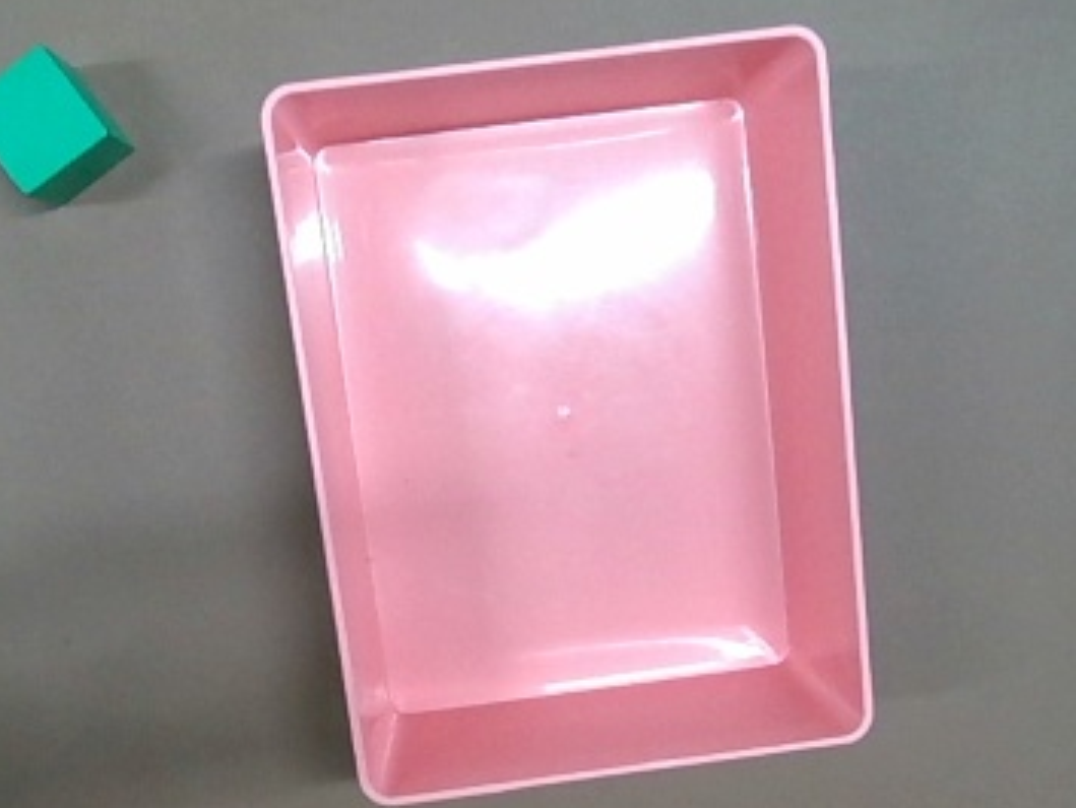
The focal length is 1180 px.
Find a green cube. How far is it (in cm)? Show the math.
Location: (41, 117)
Endpoints: (2, 162), (93, 91)
Size in pixels = √((93 − 2)² + (162 − 91)²) = 115 px
True size ≈ 5.3 cm
Depth = focal length × true size ÷ size in pixels = 1180 × 5.3 ÷ 115 = 54.4 cm
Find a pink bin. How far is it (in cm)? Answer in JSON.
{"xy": [562, 260], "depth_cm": 60.2}
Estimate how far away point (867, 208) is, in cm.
60.6
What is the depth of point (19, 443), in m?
0.607
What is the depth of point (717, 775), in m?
0.656
